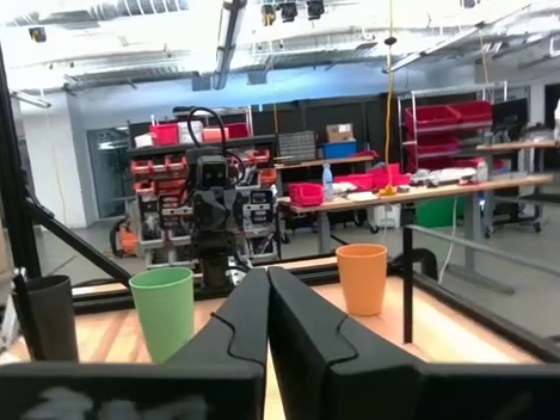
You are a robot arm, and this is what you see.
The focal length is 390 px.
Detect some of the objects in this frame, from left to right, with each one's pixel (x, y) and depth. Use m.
- black cup: [53, 337], 0.501 m
- green cup: [162, 297], 0.486 m
- red storage bin: [166, 134], 2.370 m
- red storage bin: [301, 193], 2.400 m
- clear plastic bottle: [327, 177], 2.560 m
- cardboard box: [337, 133], 4.606 m
- blue storage bin: [348, 148], 4.613 m
- orange cup: [362, 267], 0.593 m
- red storage bin: [364, 181], 2.672 m
- red storage bin: [436, 118], 4.546 m
- red storage bin: [479, 112], 4.479 m
- computer monitor: [511, 117], 3.736 m

